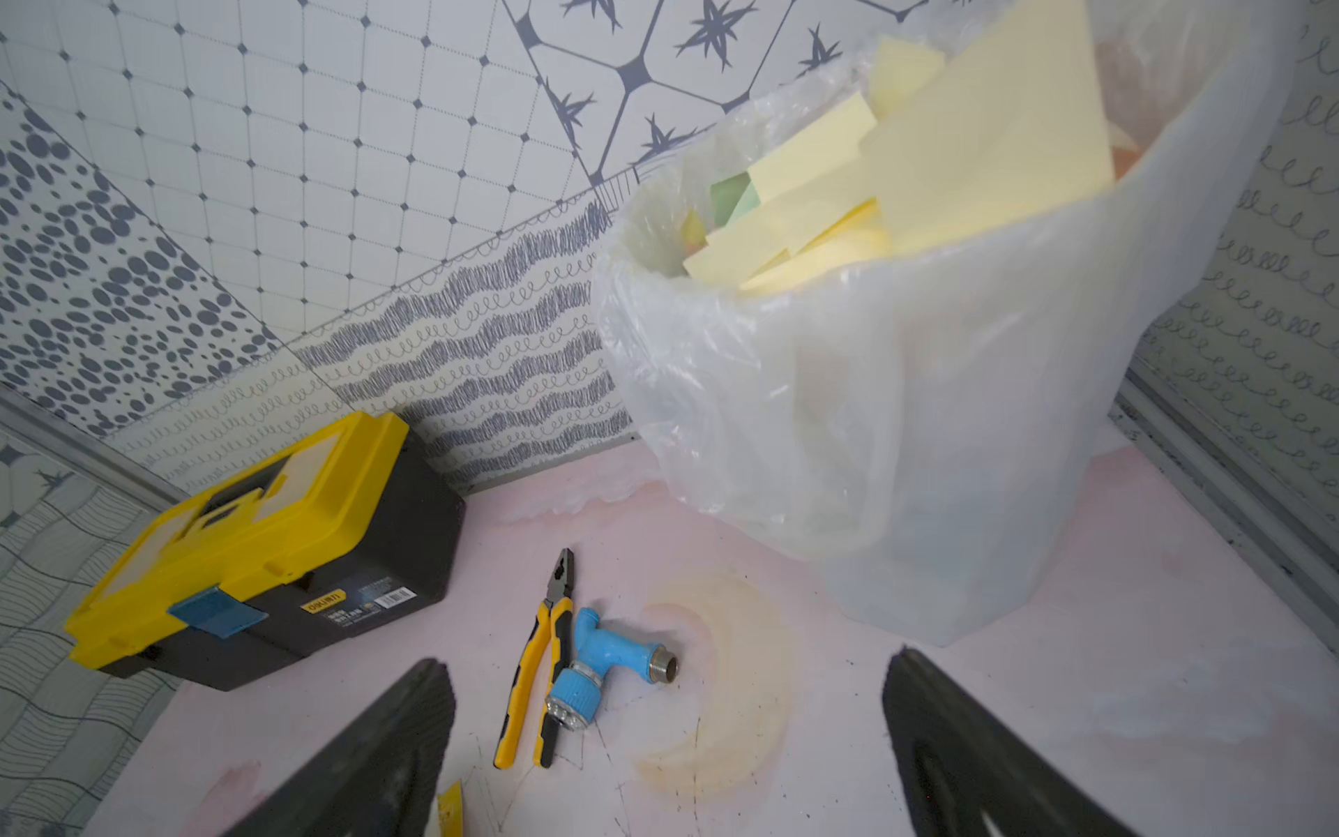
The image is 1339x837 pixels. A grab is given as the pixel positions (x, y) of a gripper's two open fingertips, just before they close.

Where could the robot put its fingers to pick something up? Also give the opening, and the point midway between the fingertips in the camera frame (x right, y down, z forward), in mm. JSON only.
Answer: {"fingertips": [[577, 753], [642, 635]], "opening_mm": 90, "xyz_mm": [-41, 209, 373]}

